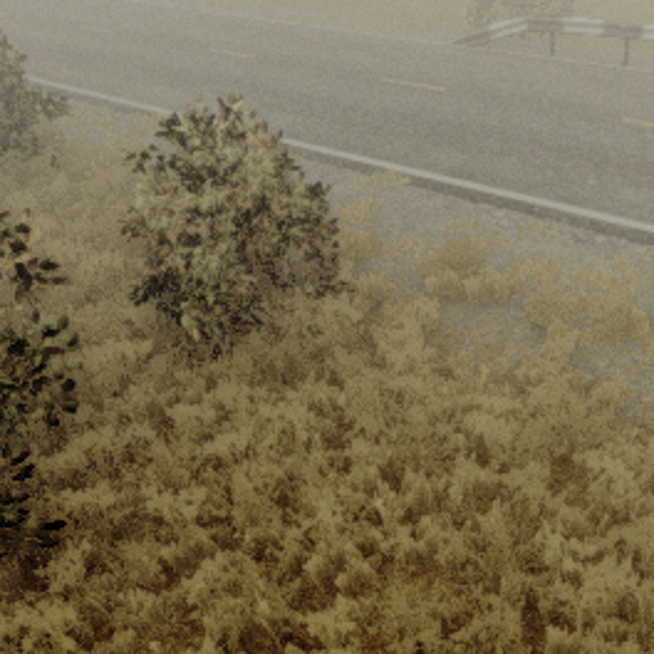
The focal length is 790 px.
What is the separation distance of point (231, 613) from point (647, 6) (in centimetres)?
2230

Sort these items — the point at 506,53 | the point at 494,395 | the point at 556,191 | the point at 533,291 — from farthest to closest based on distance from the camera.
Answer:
the point at 506,53 > the point at 556,191 > the point at 533,291 > the point at 494,395

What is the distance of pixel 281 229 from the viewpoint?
915 centimetres

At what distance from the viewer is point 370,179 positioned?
1368 centimetres

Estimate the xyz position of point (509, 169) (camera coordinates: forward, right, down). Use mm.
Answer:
(13298, 3015, -2454)

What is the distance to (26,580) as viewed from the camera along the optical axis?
7073 millimetres

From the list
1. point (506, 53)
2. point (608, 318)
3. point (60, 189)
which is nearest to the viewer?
point (608, 318)

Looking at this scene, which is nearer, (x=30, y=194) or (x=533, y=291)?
(x=533, y=291)

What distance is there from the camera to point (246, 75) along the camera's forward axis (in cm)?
1992

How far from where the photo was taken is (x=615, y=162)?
12.9 meters

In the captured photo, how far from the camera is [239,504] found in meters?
7.62

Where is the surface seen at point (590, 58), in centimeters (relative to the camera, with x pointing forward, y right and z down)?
(1962, 635, -619)

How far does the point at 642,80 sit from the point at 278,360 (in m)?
12.0

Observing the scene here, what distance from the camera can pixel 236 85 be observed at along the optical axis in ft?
63.4

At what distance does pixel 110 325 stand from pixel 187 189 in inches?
70.9

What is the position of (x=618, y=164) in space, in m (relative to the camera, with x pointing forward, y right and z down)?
(12.85, 4.69, -2.53)

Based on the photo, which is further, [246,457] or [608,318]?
[608,318]

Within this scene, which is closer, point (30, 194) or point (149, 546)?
point (149, 546)

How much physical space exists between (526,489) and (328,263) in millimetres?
4844

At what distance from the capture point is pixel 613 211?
37.8 feet

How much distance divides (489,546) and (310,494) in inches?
61.9

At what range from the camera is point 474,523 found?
6.74 meters

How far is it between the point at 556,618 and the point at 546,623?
0.62 ft
